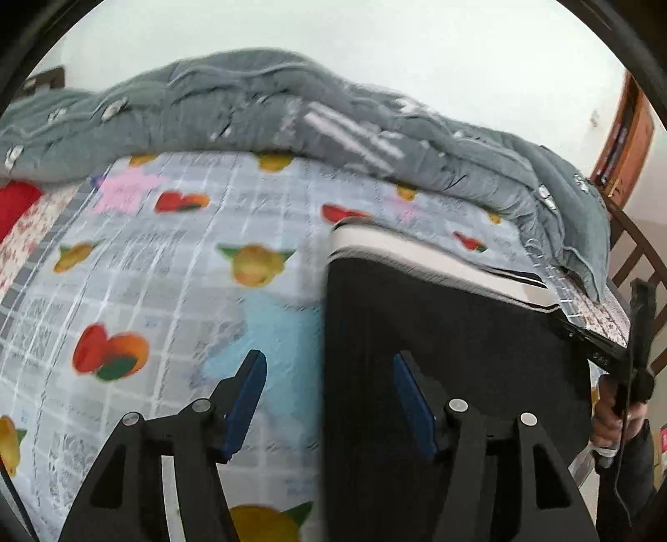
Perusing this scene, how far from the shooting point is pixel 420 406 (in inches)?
3.09

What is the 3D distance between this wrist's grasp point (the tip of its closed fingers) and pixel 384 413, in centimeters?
5.5

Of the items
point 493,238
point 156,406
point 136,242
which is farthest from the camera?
point 493,238

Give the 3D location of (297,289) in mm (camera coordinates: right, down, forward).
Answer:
(-30, 0, 241)

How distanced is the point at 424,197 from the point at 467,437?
0.478 metres

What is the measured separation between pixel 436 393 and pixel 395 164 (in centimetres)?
41.1

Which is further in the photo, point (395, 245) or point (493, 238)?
point (493, 238)

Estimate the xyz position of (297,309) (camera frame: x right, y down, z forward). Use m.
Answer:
(-0.028, 0.018, 0.223)

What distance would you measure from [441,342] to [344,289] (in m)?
0.086

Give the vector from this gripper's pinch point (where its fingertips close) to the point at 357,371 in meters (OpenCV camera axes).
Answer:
(0.018, 0.017, 0.026)

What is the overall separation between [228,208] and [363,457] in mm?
317

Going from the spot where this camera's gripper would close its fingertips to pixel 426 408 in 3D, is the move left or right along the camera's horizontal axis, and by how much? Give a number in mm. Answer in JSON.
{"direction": "right", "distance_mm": 32}

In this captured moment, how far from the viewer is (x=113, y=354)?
14.6 cm

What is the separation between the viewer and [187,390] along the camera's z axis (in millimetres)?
151

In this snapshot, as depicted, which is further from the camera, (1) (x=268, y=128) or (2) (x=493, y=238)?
(2) (x=493, y=238)

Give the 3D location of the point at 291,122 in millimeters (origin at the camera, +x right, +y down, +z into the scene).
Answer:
(-61, -265, 344)

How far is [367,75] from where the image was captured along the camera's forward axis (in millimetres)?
504

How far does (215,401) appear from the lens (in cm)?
7.5

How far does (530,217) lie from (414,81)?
1.570 feet

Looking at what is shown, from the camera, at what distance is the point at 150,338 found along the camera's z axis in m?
0.167

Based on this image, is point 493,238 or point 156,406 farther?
point 493,238

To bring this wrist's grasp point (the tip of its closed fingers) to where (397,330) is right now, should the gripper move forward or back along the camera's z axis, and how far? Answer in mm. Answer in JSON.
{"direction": "forward", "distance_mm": 50}

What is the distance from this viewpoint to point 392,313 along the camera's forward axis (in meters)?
0.188

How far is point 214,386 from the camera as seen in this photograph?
158 millimetres

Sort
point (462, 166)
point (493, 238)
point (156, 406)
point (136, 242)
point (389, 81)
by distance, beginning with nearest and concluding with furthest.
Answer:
point (156, 406)
point (136, 242)
point (462, 166)
point (493, 238)
point (389, 81)

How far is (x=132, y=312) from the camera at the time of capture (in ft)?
0.578

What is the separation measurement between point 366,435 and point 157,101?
581 mm
